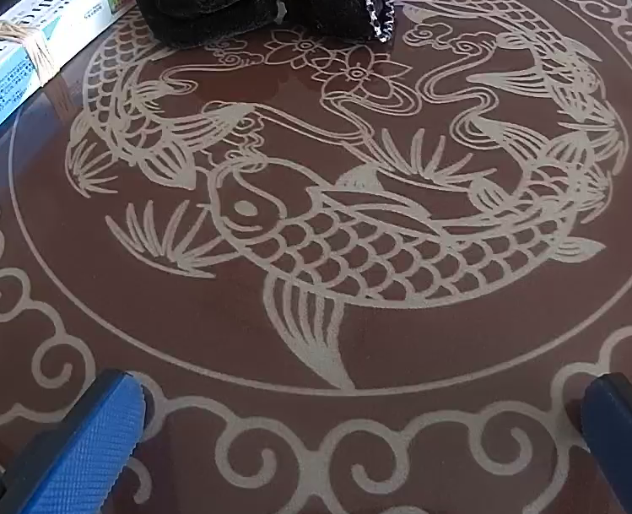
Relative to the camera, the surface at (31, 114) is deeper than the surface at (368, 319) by 5.5 centimeters.
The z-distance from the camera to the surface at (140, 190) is 15.4 centimeters.
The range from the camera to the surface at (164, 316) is 13.0 centimeters.
